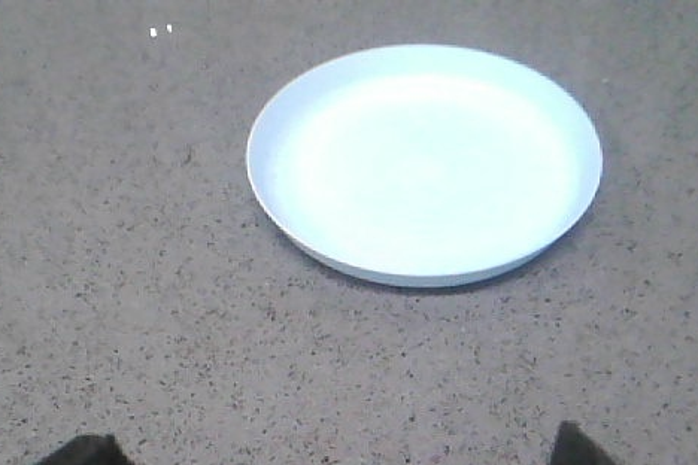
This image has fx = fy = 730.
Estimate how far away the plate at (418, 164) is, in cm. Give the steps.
True span ≈ 18.1 cm
Edges: (248, 166), (601, 166)
Apparent span = 601 − 248 = 353 px
Distance = focal length × true span / apparent span = 730 × 18.1 / 353 = 37.4 cm
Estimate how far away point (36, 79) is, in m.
0.471
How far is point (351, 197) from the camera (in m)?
0.393
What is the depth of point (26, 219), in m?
0.392
